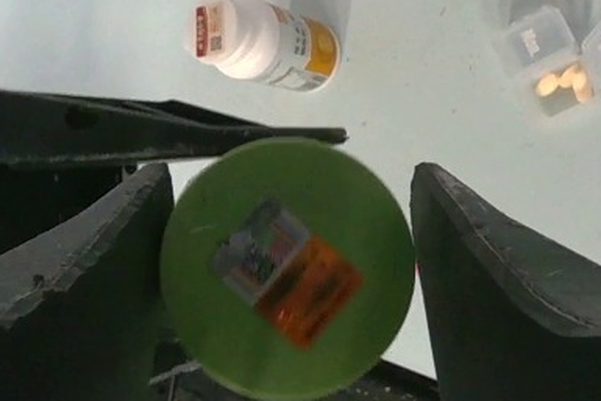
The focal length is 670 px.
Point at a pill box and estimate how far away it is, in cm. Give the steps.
Position in the image: (564, 74)
Edge pixels: (543, 6), (589, 105)
Size in pixels = √((589 - 543)² + (105 - 6)²) = 109 px
Actual size ≈ 6.0 cm
Depth = focal length · actual size / size in pixels = 670 · 6.0 / 109 = 36.9 cm
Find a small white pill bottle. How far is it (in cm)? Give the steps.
Position in the image: (273, 47)
Edge pixels: (256, 81), (271, 4)
Size in pixels = √((271 - 256)² + (81 - 4)²) = 78 px
Actual size ≈ 4.6 cm
Depth = focal length · actual size / size in pixels = 670 · 4.6 / 78 = 39.5 cm
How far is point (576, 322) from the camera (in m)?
0.067
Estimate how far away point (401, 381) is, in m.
0.407
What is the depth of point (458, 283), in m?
0.109
